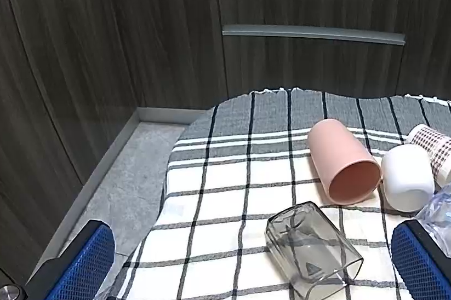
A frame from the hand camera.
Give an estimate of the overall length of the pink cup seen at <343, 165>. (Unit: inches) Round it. Estimated 5 inches.
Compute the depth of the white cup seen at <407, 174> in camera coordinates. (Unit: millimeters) Depth: 369 millimeters.
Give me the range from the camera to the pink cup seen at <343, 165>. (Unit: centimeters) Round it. It's about 37 centimeters away.
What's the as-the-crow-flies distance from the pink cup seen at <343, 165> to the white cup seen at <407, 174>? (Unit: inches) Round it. The distance is about 3 inches.
